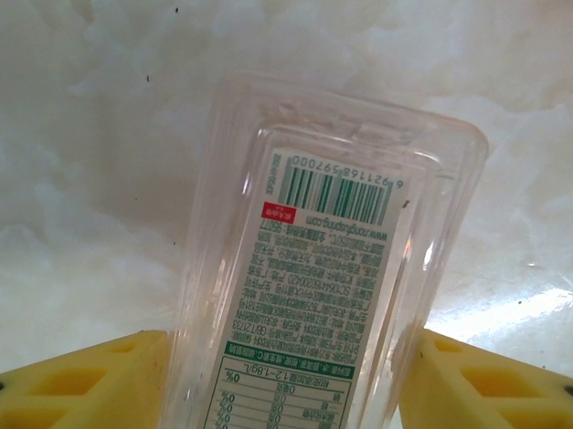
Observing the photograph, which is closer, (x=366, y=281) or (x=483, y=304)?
(x=366, y=281)

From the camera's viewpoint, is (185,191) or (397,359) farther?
(185,191)

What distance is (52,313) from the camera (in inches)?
5.15

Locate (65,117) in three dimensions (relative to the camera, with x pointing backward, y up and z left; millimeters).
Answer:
(-117, 32, 74)

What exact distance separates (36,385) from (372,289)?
0.211 ft

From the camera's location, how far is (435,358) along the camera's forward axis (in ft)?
0.247

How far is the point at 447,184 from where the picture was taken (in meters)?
0.125

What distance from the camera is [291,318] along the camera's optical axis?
2.77 inches

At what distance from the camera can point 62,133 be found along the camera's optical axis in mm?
118

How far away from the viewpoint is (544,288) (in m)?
0.134

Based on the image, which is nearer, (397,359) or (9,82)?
(397,359)

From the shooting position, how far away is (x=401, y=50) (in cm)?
11.6

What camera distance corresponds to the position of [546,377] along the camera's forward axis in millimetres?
68

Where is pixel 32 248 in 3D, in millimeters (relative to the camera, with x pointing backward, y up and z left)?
(-126, -12, 91)

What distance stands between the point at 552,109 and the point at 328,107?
75 millimetres

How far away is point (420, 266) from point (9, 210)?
5.80 inches

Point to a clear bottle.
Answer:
(330, 233)

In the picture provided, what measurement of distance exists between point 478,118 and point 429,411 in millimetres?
94
